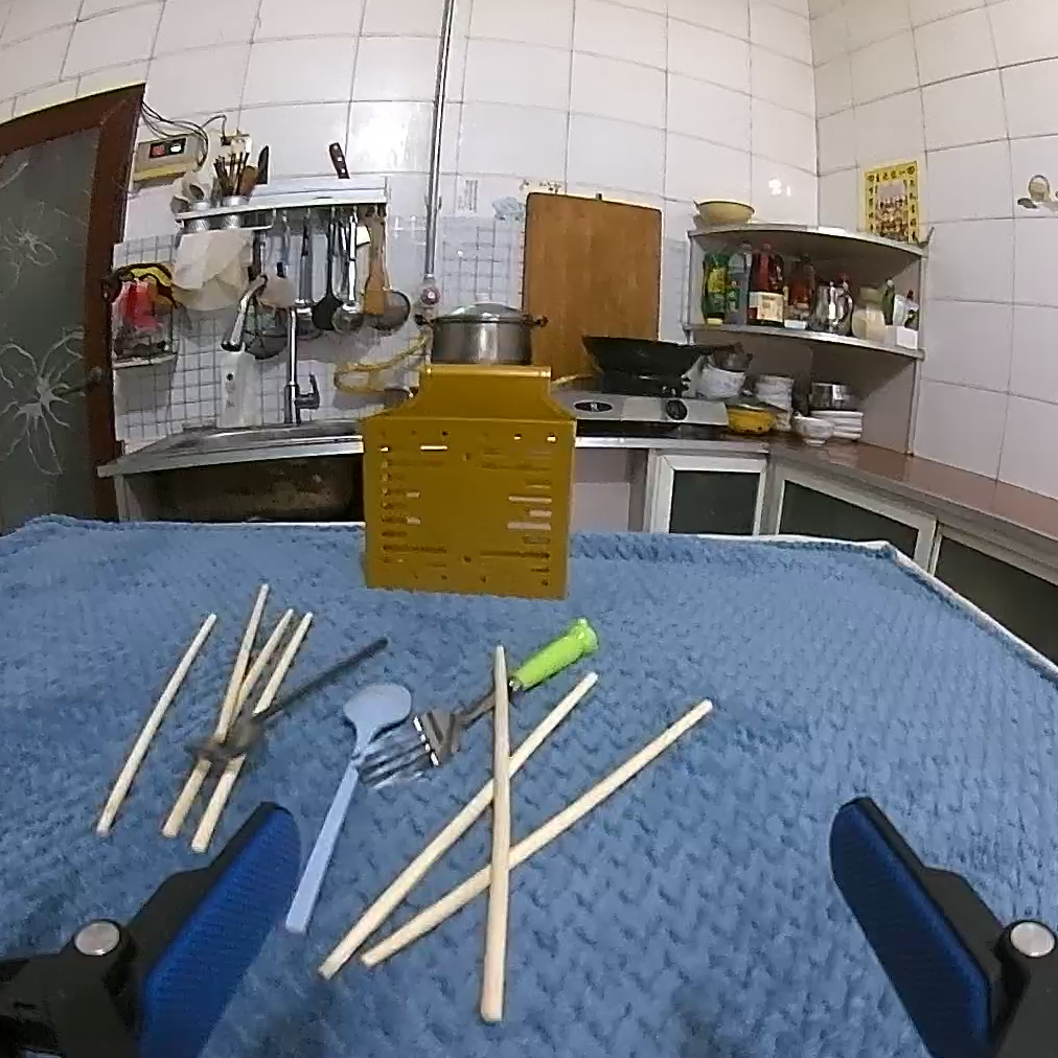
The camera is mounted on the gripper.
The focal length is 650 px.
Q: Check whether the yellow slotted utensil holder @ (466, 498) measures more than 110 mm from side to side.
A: yep
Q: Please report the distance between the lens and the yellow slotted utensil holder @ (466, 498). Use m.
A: 0.447 m, roughly.
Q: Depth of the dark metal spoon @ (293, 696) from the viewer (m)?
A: Roughly 0.310 m from the viewpoint.
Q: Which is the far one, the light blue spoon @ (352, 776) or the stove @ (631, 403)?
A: The stove lies farther out.
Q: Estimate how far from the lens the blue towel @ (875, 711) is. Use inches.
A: About 13.2 in.
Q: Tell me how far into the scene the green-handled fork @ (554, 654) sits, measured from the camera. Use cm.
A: It's roughly 36.4 cm from the lens.
